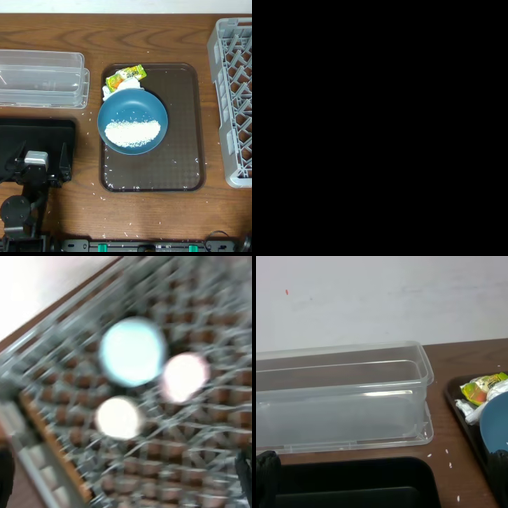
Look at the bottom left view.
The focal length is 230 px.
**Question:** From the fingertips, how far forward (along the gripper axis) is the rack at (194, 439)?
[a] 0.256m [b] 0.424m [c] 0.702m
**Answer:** a

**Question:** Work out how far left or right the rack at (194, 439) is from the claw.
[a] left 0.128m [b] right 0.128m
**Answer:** b

